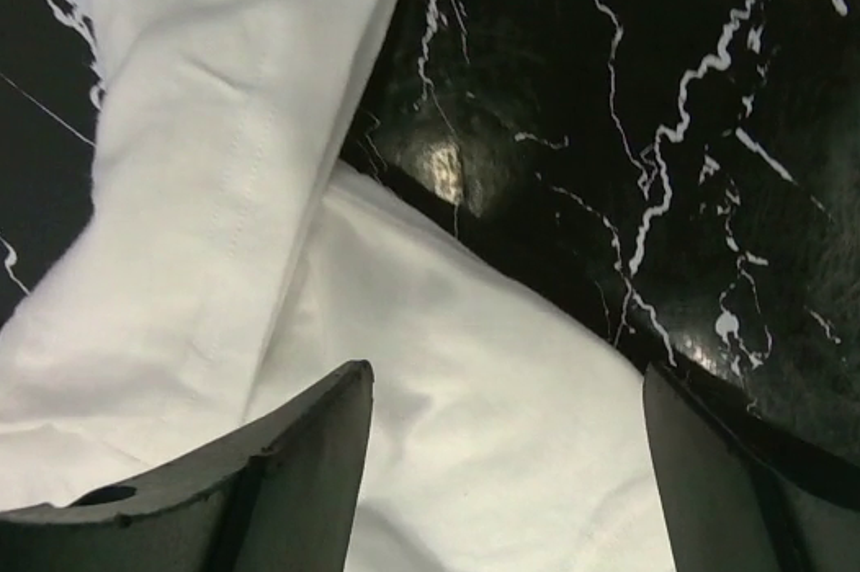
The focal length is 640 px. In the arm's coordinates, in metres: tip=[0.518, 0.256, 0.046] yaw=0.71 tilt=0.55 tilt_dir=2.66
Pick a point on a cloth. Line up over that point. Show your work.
Cloth: pixel (458, 546)
Going straight down, the gripper lands at: (531, 325)
Gap right in the picture ≈ -0.025 m
Gap up in the picture ≈ -0.086 m
Picture right, in the arm's axes = (cos(yaw), sin(yaw)) = (cos(0.71), sin(0.71)) = (0.758, 0.652)
Picture up, in the arm's axes = (-sin(yaw), cos(yaw)) = (-0.652, 0.758)
Move = gap right × picture right + gap up × picture up = -0.025 × (0.758, 0.652) + (-0.086) × (-0.652, 0.758) = (0.037, -0.081) m
Goal = tip + move = (0.518, 0.256) + (0.037, -0.081) = (0.555, 0.175) m
Distance to move = √(0.037² + (-0.081)²) = 0.089 m
Lined up before moving (within 0.02 m)? 0.089 ≥ 0.02, so no
